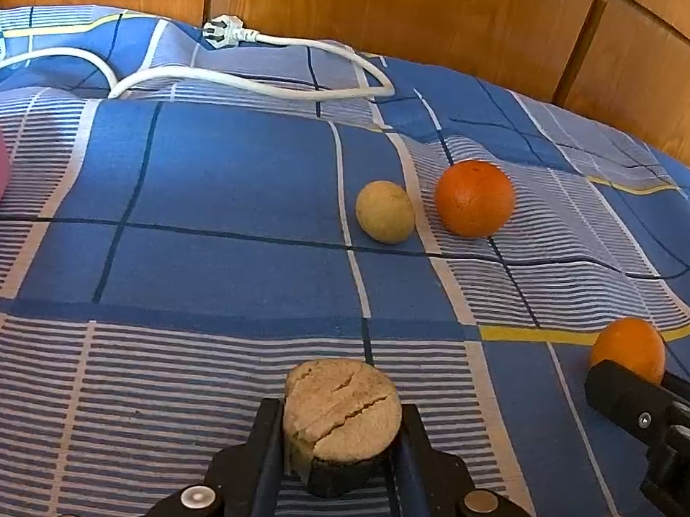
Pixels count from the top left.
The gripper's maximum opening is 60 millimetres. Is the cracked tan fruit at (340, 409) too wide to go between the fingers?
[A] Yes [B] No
B

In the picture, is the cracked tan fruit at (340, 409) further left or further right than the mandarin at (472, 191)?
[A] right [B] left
B

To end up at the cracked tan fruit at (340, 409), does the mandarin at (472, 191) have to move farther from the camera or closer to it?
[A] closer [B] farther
A

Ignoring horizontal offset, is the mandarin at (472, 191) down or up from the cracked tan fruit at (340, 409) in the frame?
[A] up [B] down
A

